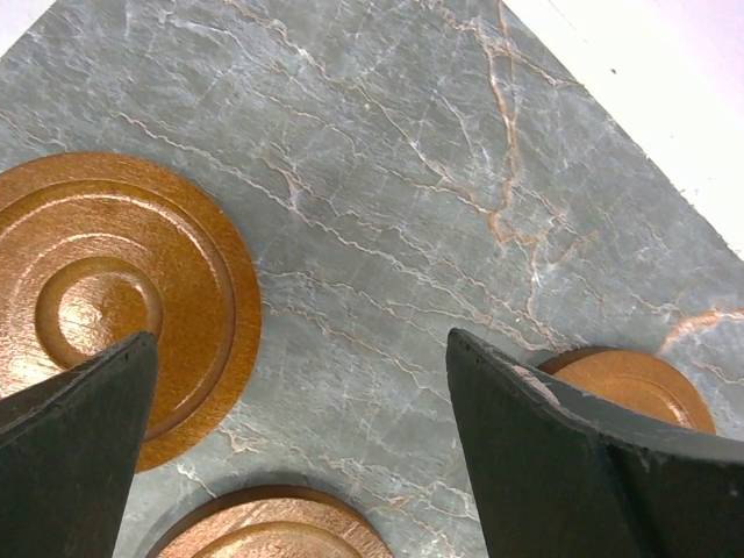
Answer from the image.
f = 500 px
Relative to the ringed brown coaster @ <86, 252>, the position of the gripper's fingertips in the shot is lower.
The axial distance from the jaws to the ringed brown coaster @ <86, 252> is 3.4 cm.
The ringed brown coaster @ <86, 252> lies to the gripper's left.
